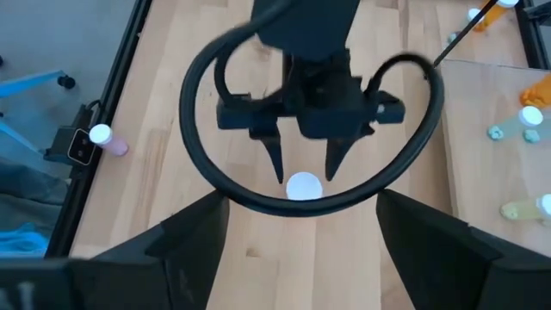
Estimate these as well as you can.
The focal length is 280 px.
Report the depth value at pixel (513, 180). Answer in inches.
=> 15.3in
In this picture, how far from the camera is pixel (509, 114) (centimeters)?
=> 42.4cm
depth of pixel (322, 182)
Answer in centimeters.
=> 42.1cm
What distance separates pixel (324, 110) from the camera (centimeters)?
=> 19.7cm
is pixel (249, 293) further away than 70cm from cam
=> nope
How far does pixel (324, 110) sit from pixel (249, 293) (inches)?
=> 11.1in
